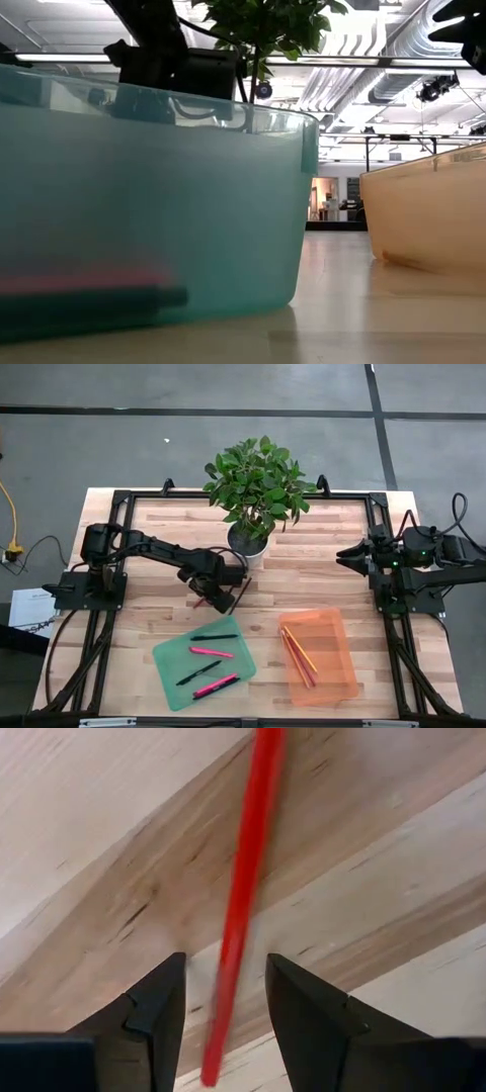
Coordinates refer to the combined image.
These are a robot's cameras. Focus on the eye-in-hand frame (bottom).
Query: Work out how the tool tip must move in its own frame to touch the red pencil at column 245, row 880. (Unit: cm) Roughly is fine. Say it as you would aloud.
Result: Right: zero centimetres, then up: three centimetres, then back: zero centimetres.
